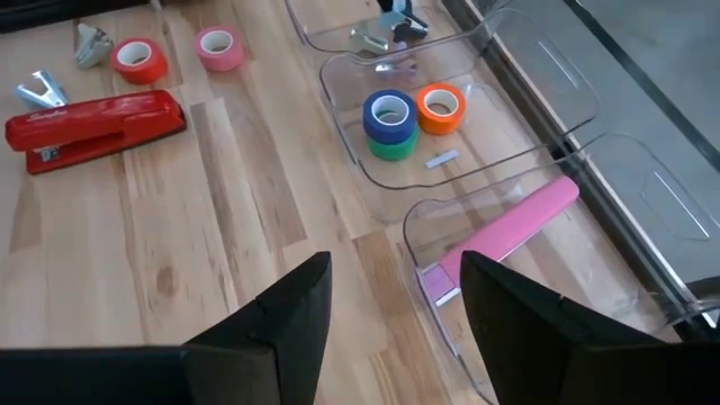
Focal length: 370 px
Report the depth value at the surface at (x=39, y=169).
Answer:
About 42.1 cm
How far would I have to move to get from the surface at (x=474, y=29) to the surface at (x=447, y=28) in a straight line?
Answer:
About 4.1 cm
What's the distance from my viewpoint to the surface at (x=206, y=163)?
Answer:
About 44.1 cm
Who's farther from the camera here, the surface at (x=424, y=222) or the surface at (x=497, y=35)?
Answer:
The surface at (x=497, y=35)
